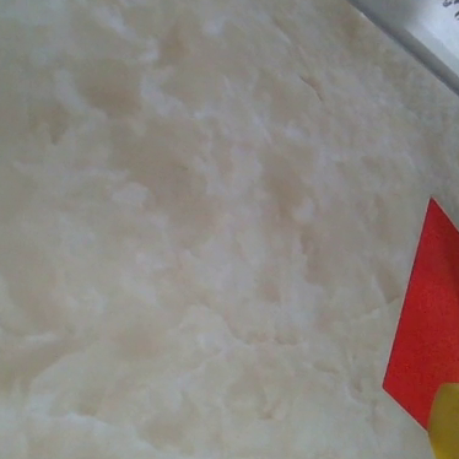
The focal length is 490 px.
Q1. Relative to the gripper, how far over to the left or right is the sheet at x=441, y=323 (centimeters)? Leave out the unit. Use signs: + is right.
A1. 21.1

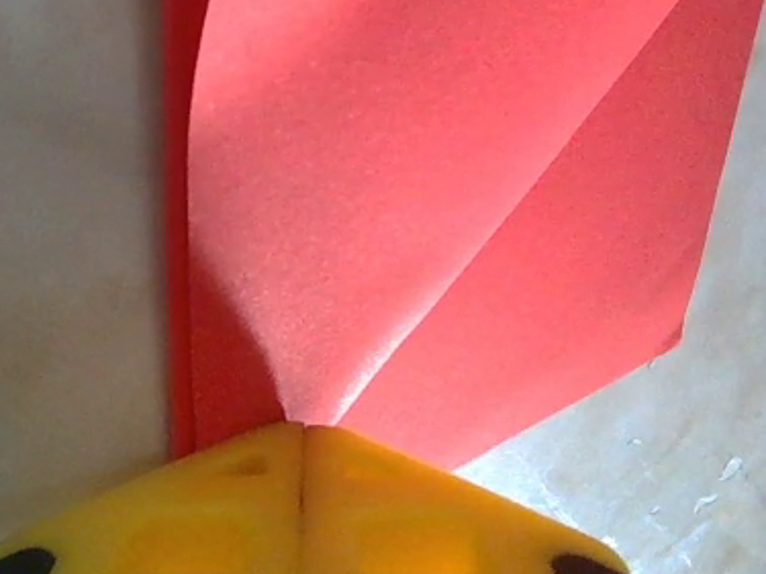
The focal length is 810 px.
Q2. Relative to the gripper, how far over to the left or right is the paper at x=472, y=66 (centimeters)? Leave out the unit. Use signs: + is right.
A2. 1.8

